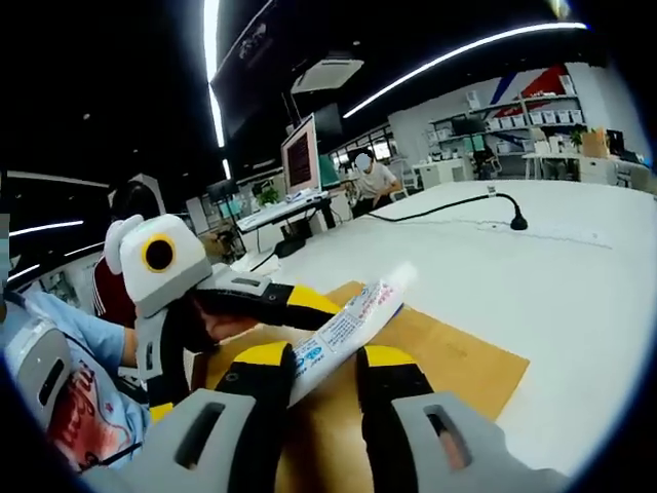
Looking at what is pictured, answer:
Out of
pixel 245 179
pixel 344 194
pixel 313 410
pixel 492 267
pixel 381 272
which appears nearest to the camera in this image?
pixel 313 410

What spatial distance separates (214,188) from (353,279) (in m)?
4.22

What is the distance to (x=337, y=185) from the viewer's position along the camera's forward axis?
1808mm

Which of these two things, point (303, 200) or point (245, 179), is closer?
point (303, 200)

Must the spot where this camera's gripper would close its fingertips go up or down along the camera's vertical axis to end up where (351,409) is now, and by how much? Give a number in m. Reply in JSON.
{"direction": "down", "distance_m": 0.043}

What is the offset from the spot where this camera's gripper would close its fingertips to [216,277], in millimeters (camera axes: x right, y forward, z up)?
(-106, 41, 28)

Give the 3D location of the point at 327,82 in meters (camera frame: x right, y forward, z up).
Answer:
(0.031, 2.732, 2.595)

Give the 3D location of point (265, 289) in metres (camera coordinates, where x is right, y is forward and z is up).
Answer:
(-0.046, 0.159, -0.033)

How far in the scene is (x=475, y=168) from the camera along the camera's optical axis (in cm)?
312.3

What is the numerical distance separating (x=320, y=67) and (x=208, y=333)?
324.3 centimetres

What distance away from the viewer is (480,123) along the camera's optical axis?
253.9cm

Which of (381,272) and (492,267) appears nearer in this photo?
(492,267)

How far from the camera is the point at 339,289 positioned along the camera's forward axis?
0.25 meters

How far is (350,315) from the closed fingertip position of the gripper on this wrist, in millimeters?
21

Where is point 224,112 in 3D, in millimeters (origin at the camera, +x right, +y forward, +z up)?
(-450, 750, 592)

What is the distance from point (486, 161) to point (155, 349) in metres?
4.60

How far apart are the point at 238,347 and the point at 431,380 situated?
18.2 centimetres

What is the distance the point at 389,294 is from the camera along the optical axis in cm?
11.5

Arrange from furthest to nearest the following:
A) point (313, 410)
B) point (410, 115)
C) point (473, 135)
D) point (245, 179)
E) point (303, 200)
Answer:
1. point (245, 179)
2. point (410, 115)
3. point (473, 135)
4. point (303, 200)
5. point (313, 410)

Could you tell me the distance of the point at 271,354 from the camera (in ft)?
0.30

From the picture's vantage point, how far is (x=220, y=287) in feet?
0.53

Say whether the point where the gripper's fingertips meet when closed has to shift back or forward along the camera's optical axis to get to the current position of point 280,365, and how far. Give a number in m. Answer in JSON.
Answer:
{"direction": "back", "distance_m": 0.044}

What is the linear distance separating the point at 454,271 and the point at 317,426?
24.5 cm

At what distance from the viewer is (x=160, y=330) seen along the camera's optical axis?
11.4 centimetres

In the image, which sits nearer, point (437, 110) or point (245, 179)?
point (437, 110)

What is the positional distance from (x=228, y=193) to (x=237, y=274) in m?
4.25

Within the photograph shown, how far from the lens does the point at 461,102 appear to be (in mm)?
3407
